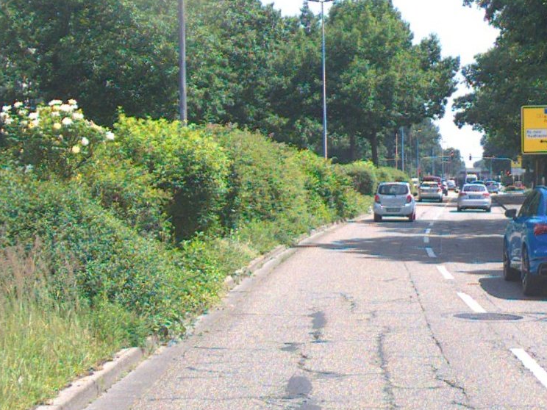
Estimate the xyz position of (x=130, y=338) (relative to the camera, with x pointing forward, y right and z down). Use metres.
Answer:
(10.51, -1.24, 1.11)

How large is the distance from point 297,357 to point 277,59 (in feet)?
216

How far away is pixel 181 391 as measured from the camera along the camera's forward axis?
348 inches

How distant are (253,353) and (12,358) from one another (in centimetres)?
335

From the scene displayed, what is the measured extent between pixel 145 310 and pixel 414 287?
7421 millimetres

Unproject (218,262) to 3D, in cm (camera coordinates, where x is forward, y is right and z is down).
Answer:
(1848, -84, 85)

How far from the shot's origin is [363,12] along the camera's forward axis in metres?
75.9

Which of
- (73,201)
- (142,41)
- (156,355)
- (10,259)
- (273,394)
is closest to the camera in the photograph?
(273,394)

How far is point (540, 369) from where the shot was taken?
390 inches

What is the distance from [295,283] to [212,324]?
552 centimetres

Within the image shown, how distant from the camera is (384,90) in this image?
74522 millimetres

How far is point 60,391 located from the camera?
8096 mm

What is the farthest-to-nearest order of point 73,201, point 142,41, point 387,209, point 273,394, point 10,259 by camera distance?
1. point 142,41
2. point 387,209
3. point 73,201
4. point 10,259
5. point 273,394

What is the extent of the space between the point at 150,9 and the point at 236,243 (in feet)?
115

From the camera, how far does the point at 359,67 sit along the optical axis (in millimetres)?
74077

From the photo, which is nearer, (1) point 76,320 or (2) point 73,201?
(1) point 76,320

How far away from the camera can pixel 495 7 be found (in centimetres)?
3322

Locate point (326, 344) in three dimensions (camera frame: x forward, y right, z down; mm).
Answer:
(11538, 516, 1287)

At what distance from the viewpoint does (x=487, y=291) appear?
17.3 m

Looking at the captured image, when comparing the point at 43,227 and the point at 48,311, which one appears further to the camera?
the point at 43,227

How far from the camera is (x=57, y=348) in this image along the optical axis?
915 centimetres

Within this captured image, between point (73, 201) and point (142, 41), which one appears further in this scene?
point (142, 41)

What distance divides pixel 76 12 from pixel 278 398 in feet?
177
